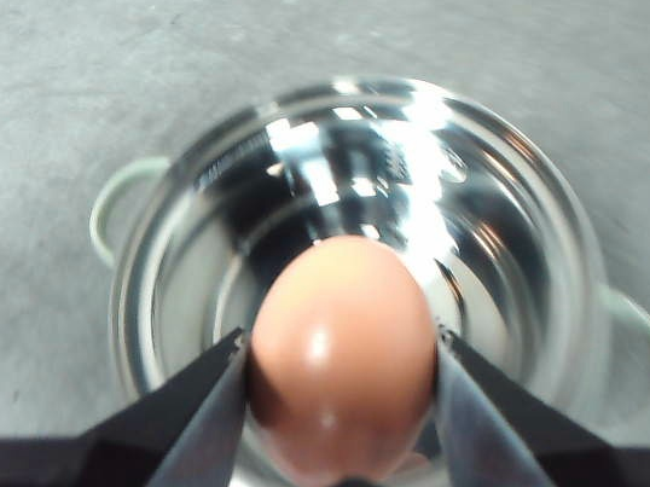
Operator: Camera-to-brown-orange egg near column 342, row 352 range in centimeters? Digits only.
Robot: 10.5
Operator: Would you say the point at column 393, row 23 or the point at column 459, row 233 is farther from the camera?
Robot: point at column 393, row 23
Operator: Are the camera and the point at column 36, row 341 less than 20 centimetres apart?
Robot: no
